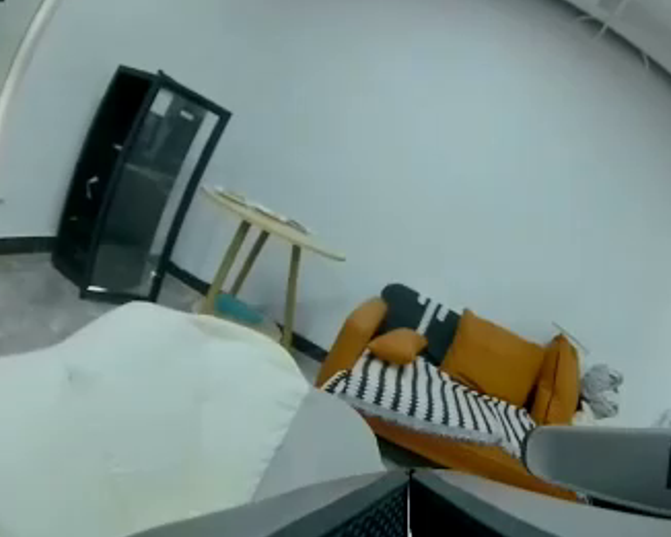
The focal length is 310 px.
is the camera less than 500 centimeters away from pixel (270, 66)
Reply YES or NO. YES.
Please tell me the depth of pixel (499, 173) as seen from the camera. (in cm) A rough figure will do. Around 156 centimeters.
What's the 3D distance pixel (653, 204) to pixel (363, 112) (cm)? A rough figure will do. Around 185 centimeters.
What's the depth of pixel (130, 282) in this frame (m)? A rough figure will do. Around 1.53 meters.
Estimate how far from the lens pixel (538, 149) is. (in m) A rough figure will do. Around 1.50 meters.
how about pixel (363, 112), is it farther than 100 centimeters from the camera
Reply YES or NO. YES.
